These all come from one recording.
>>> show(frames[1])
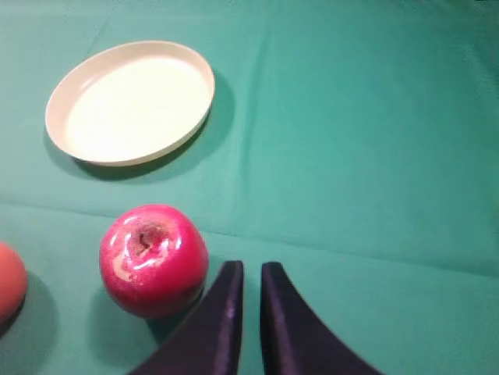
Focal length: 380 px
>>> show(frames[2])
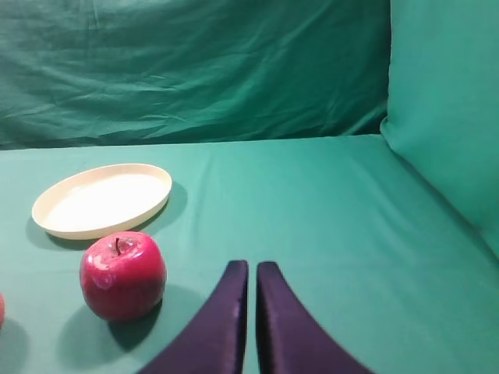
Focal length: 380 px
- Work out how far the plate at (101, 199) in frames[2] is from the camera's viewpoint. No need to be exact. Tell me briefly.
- Looks like 57 cm.
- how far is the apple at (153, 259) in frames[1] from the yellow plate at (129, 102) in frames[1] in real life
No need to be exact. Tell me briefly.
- I get 25 cm.
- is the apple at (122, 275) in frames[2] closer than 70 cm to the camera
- Yes
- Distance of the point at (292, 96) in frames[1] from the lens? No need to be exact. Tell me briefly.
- About 42 cm.
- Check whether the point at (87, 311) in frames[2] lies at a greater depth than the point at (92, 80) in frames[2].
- No
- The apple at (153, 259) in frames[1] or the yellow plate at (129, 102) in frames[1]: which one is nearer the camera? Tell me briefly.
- The apple is closer to the camera.
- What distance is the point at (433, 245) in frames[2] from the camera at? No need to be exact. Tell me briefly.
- The camera is 42 cm from the point at (433, 245) in frames[2].
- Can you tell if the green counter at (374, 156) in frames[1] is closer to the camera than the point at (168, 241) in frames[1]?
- No
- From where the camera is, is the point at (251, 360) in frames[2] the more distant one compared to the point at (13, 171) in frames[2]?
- No
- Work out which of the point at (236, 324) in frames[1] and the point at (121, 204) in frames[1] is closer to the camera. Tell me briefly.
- That would be the point at (236, 324) in frames[1].
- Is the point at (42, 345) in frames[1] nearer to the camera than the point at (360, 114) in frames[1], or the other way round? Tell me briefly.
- The point at (42, 345) in frames[1] is closer.
